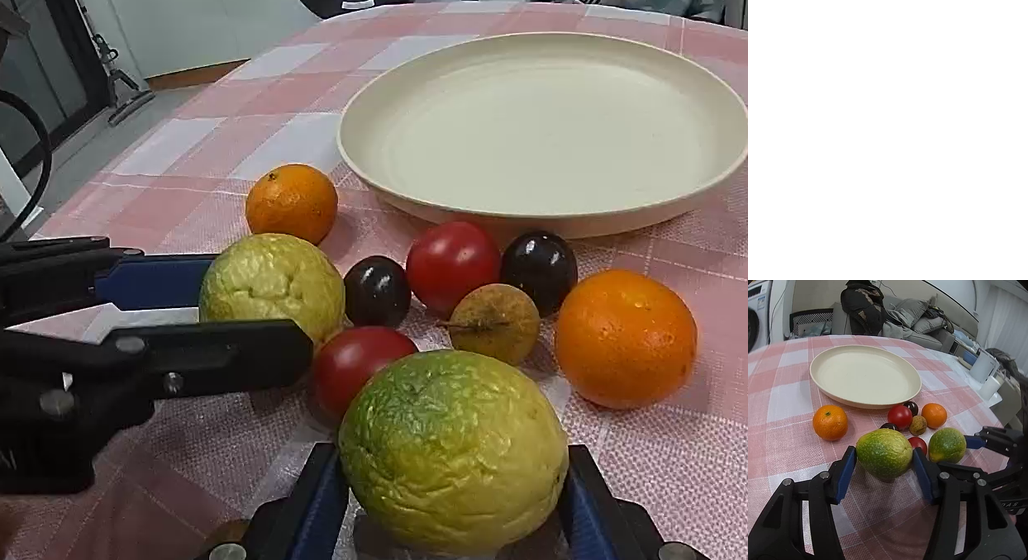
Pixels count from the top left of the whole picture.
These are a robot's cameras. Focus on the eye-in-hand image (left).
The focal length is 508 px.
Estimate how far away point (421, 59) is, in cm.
26.6
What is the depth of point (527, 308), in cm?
14.1
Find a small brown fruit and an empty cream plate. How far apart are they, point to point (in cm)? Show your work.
Small brown fruit: pixel (496, 321), depth ≈ 13.7 cm
Empty cream plate: pixel (744, 135), depth ≈ 17.4 cm
Difference in the image plane ≈ 13.6 cm
Depth difference = 17.4 - 13.7 = 3.7 cm
Distance = √(difference in the image plane² + depth difference²) = √(13.6² + 3.7²) = 14.1 cm
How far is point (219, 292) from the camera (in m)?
0.13
